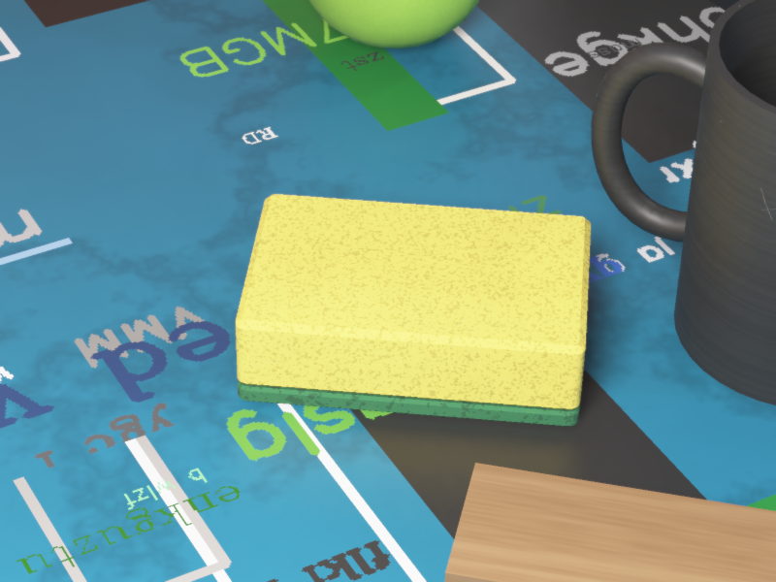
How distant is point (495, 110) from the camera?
80.3cm

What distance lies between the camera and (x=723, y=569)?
0.58m

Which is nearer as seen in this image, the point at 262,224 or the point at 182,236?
the point at 262,224

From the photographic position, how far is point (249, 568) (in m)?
0.62

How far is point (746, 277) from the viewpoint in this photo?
65.6 cm

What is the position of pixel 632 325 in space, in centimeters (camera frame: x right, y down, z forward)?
(7.9, 1.1, 70.7)

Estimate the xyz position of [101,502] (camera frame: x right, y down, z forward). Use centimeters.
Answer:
(-8.4, 6.2, 63.9)

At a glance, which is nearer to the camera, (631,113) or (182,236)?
(182,236)

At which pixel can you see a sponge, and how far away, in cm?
[415, 309], 66.1 cm

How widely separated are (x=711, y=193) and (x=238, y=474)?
164mm

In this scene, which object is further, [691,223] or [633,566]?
[691,223]

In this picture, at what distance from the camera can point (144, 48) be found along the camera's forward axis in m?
0.83

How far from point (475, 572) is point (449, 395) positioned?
97 mm

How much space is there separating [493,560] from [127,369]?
15.9 centimetres

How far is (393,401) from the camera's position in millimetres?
668

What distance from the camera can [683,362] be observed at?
69.3 cm

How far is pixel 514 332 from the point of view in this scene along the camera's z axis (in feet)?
2.15

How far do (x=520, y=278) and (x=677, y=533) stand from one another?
0.12 m
